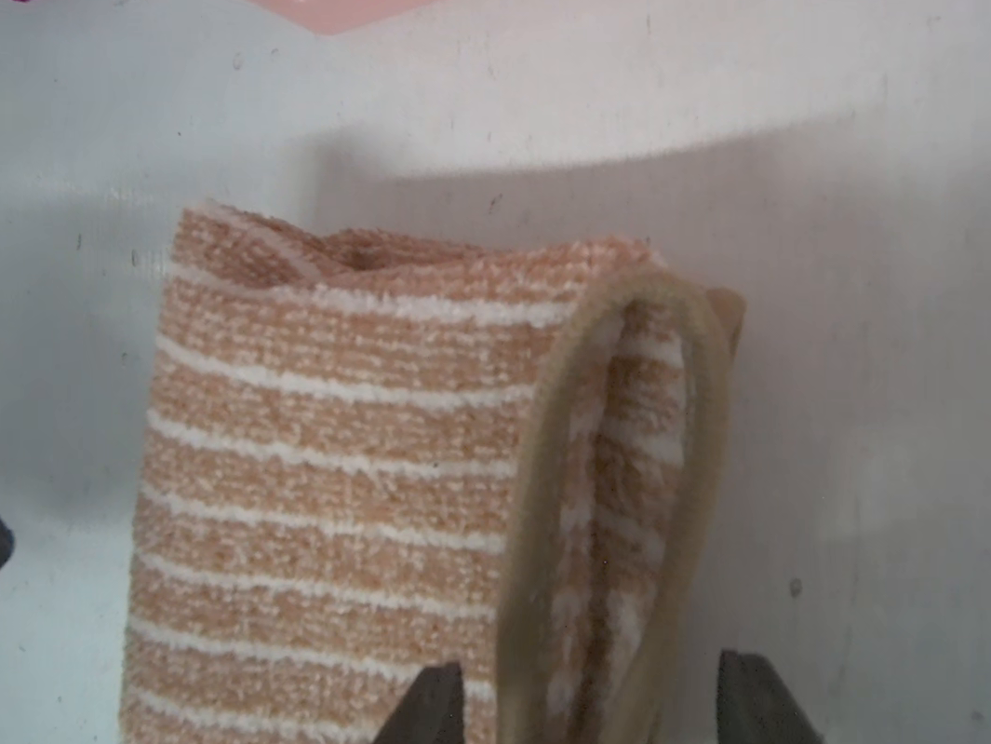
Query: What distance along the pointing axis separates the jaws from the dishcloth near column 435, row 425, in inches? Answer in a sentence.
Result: Looking down the gripper's axis, the fingertips are behind the dishcloth near column 435, row 425 by 0.8 inches.
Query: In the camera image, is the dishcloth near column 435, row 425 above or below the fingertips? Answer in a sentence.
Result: In the camera image, the dishcloth near column 435, row 425 is above the fingertips.
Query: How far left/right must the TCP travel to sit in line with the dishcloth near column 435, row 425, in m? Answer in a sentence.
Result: The arm's lateral step to align the jaws with the dishcloth near column 435, row 425 is 0.019 meters left.
